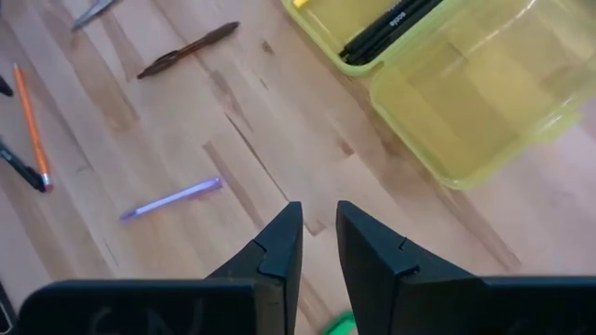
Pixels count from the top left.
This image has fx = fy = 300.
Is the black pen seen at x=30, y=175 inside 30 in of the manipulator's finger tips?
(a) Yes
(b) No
a
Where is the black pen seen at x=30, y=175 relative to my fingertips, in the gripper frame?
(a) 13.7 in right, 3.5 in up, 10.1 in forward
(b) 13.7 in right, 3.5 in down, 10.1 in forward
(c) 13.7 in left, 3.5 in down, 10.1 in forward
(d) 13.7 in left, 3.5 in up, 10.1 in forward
c
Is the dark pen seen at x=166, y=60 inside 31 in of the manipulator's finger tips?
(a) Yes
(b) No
a
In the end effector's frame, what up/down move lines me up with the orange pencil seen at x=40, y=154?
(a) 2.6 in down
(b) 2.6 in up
a
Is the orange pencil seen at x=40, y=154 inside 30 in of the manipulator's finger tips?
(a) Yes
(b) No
a
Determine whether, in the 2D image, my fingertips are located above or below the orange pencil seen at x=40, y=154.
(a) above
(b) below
b
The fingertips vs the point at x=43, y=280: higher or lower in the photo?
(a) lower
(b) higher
b
